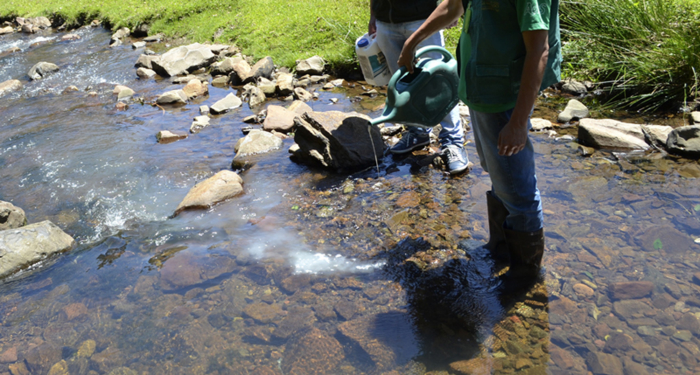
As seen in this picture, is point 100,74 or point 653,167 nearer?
point 653,167

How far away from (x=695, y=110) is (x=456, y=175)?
2713mm

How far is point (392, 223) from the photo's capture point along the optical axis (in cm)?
343

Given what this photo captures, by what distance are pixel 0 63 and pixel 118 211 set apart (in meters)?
10.8

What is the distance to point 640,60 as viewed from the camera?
5145 millimetres

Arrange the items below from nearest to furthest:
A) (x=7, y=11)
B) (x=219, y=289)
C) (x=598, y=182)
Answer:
(x=219, y=289) → (x=598, y=182) → (x=7, y=11)

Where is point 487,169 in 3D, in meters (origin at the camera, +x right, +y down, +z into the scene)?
(0.75, -0.10, 2.53)

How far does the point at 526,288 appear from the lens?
8.51 feet

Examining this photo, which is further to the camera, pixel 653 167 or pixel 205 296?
pixel 653 167

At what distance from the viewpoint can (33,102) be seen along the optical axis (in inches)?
324

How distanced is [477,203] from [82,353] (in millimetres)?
2781

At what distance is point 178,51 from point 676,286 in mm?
9247

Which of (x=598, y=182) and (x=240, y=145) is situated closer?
(x=598, y=182)

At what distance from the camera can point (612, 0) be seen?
5762 millimetres

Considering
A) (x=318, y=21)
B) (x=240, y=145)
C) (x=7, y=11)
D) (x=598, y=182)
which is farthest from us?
(x=7, y=11)

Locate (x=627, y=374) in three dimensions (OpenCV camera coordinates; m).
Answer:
(1.24, 0.84, 2.06)

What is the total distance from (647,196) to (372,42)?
2590 millimetres

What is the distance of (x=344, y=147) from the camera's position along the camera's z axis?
172 inches

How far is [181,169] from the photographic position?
16.1ft

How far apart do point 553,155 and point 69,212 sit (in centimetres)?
450

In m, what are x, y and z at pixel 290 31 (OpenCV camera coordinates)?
(-1.22, -3.19, 9.35)

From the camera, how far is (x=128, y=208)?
4.22m

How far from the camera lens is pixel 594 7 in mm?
5891
